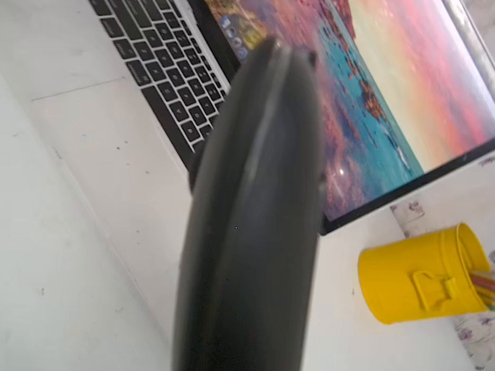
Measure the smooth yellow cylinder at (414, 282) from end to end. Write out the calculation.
Physical size ~ 14.7 cm
Edge pixels: (364, 297), (489, 262)
Apparent size = sqrt((489 - 364)**2 + (297 - 262)**2) = 130 px
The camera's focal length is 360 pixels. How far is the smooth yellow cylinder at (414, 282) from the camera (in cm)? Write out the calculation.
Depth = focal length * physical size / apparent size = 360 * 14.7 / 130 = 40.7 cm
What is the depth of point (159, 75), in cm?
31.7
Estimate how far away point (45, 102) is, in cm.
24.0
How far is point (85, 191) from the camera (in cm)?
23.8
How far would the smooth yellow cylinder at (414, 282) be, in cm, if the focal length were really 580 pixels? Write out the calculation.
Depth = focal length * physical size / apparent size = 580 * 14.7 / 130 = 65.6 cm
